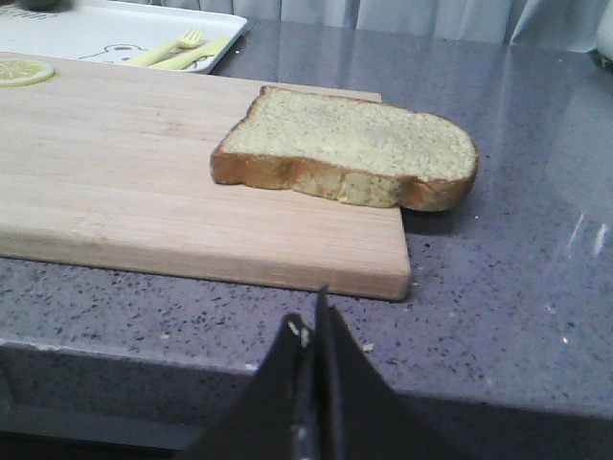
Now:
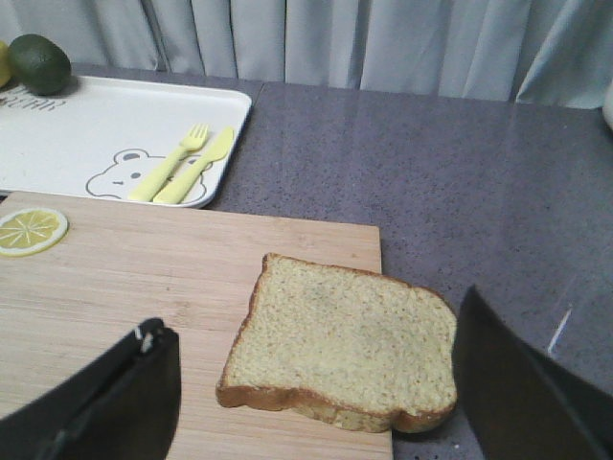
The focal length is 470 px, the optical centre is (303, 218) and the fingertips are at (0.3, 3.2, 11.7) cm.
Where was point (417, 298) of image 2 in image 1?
[424, 119]
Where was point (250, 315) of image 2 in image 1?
[248, 117]
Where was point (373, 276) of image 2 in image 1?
[377, 104]
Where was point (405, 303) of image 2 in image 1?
[412, 120]
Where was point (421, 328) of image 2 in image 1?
[430, 135]
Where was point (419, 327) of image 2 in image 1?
[428, 134]
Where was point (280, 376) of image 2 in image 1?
[281, 150]
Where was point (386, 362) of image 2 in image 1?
[394, 150]
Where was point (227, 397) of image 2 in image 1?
[223, 166]
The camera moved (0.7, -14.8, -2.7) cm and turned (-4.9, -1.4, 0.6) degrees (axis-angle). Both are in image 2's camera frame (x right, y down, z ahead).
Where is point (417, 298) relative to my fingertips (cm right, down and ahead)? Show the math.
In image 1: (424, 119)
Lens distortion: small
Without the rotation = (424, 119) rotated by (4.9, 1.4, -0.6) degrees = (438, 74)
Shift in y = 74 - 298 = -224 px
Pixels from centre = 74 - 218 = -144 px
Depth = (focal length × move down - pixels from centre × move ahead) / shift = (470 × (-14.8) - (-144) × (-2.7)) / (-224) = (-6956 - 388.8) / (-224) = -7344.8 / (-224) = 32.8 cm
Right of the camera = (x - centre x) × depth / focal length = (417 - 303) × 32.8 / 470 = 8.0 cm
Down from the camera = (y - centre y) × depth / focal length = (298 - 218) × 32.8 / 470 = 5.6 cm
From the fingertips = (right, down, depth) - fingertips = (8.0, 5.6, 32.8) - (0.3, 3.2, 11.7) = (7.7, 2.4, 21.1) cm
Between the fingers? no
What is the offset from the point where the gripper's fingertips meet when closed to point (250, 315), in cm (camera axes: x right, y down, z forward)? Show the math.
In image 1: (248, 117)
Lens distortion: small
Without the rotation = (248, 117) rotated by (4.9, 1.4, -0.6) degrees = (257, 75)
Shift in y = 75 - 315 = -240 px
Pixels from centre = 75 - 218 = -143 px
Depth = (focal length × move down - pixels from centre × move ahead) / shift = (470 × (-14.8) - (-143) × (-2.7)) / (-240) = (-6956 - 386.1) / (-240) = -7342.1 / (-240) = 30.6 cm
Right of the camera = (x - centre x) × depth / focal length = (250 - 303) × 30.6 / 470 = -3.5 cm
Down from the camera = (y - centre y) × depth / focal length = (315 - 218) × 30.6 / 470 = 6.3 cm
From the fingertips = (right, down, depth) - fingertips = (-3.5, 6.3, 30.6) - (0.3, 3.2, 11.7) = (-3.8, 3.1, 18.9) cm
Between the fingers? no
